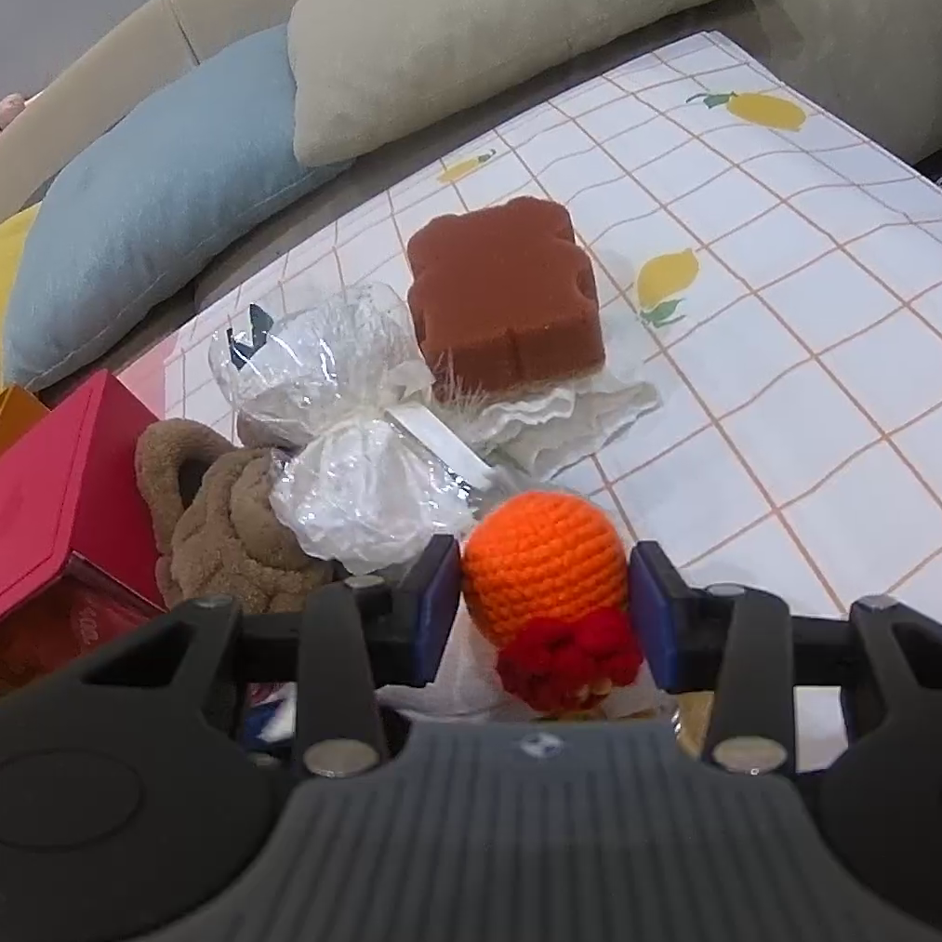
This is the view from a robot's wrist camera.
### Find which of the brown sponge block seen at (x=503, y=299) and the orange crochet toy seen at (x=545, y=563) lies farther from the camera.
The brown sponge block lies farther out.

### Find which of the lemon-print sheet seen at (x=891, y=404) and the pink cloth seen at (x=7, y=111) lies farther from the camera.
The pink cloth lies farther out.

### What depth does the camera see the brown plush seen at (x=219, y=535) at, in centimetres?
23.0cm or so.

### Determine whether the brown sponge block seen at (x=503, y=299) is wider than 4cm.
Yes

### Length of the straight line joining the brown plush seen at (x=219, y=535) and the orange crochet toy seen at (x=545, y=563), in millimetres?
Roughly 154mm in a straight line.

